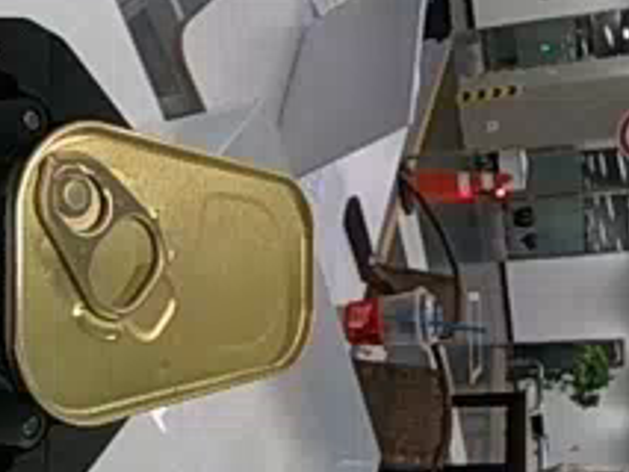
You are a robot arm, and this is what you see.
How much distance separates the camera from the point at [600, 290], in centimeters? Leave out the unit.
1071.1
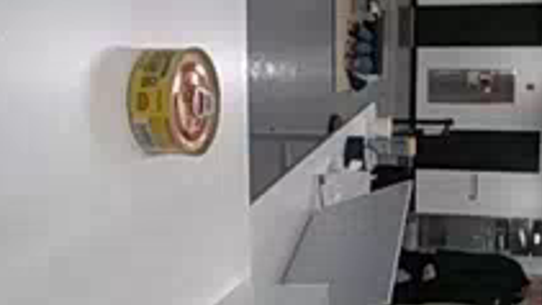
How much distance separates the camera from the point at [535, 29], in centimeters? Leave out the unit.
960.3
